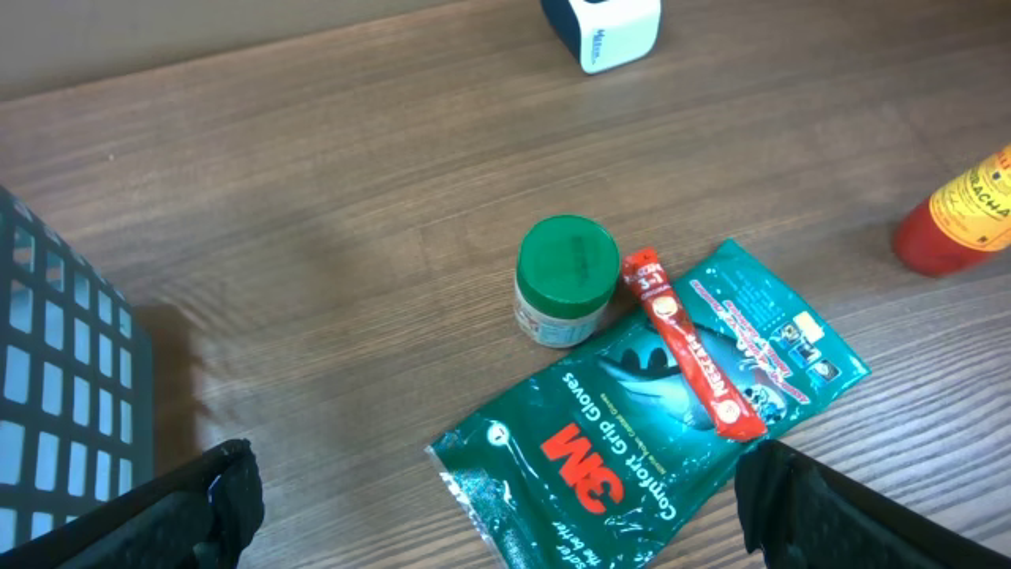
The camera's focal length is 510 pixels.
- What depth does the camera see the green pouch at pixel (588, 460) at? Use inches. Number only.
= 13.2
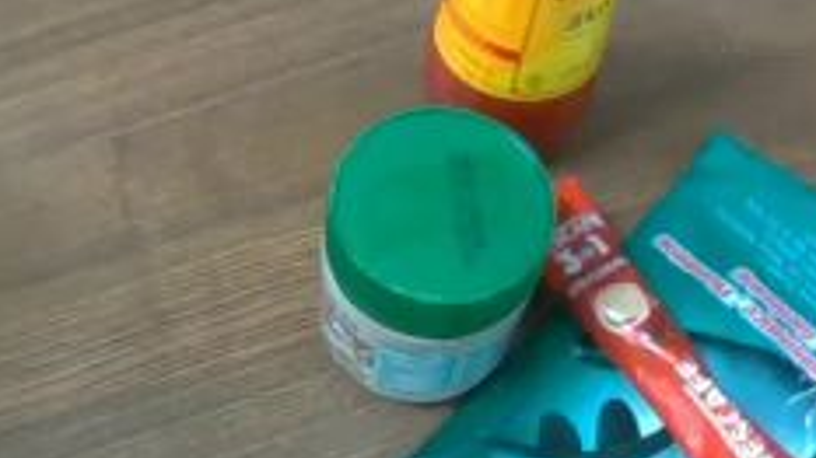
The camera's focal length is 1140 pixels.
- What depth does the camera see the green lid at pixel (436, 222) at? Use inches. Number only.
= 12.8
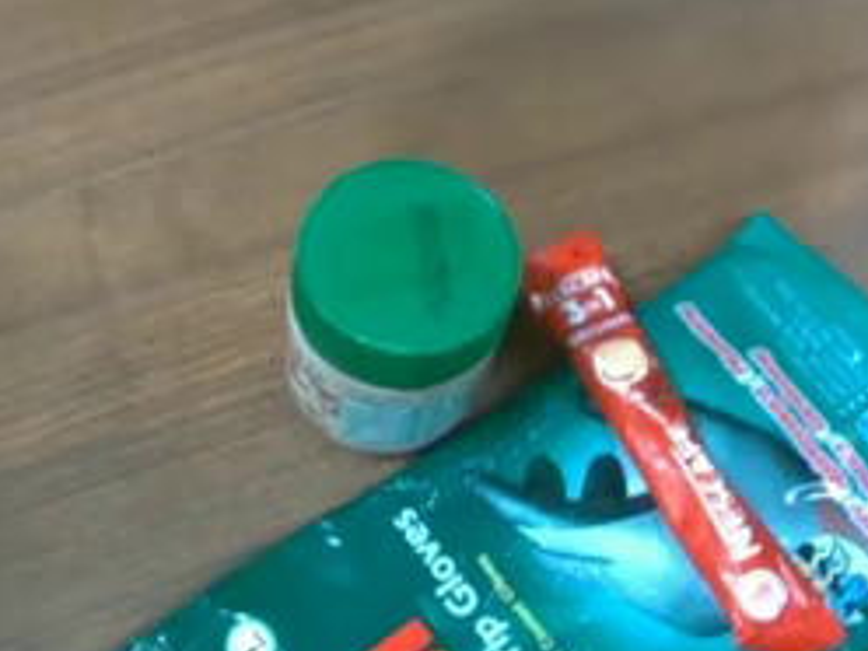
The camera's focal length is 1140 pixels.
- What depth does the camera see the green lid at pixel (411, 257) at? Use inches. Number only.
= 12.8
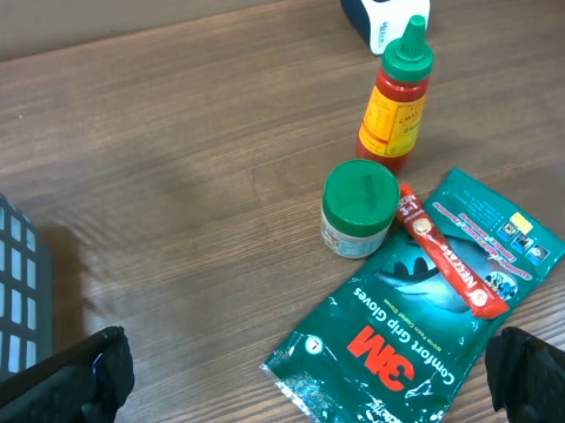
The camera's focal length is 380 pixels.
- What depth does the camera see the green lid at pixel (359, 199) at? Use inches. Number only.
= 12.8
